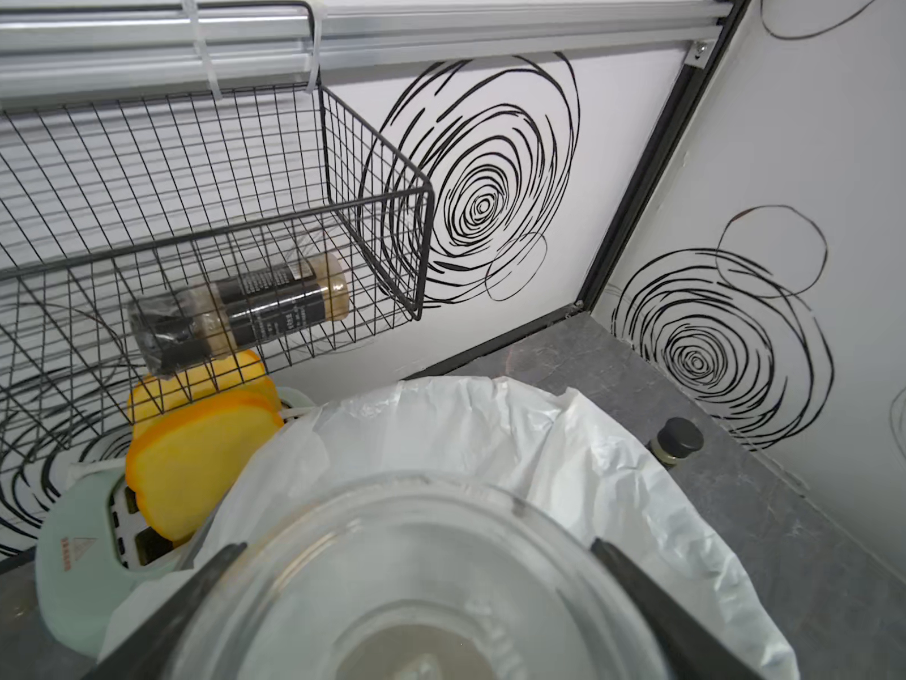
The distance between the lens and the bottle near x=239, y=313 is 19.6 centimeters.
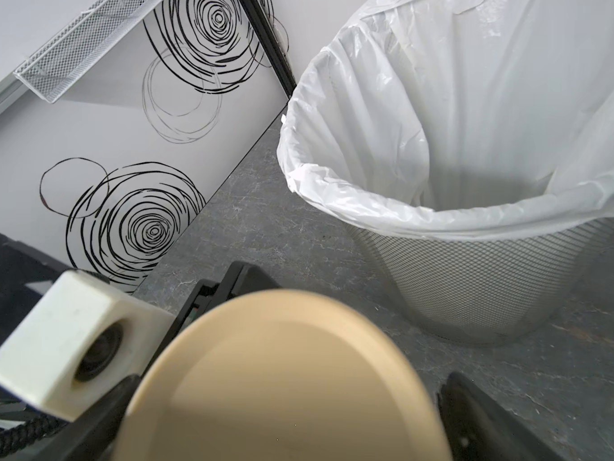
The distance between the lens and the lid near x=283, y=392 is 7.7 centimeters.
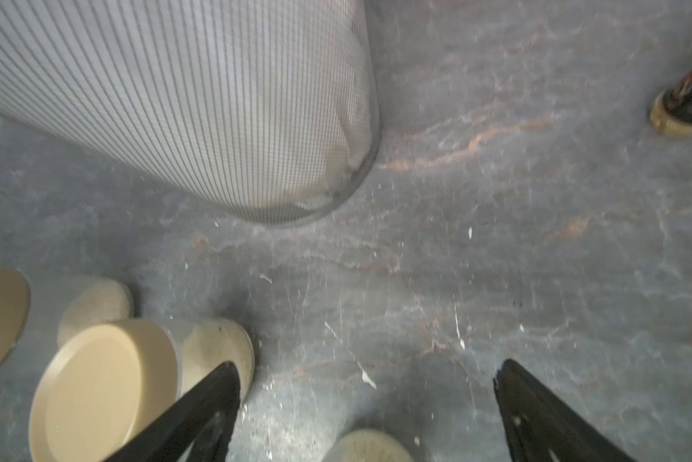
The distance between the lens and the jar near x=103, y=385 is 15.6 centimeters.
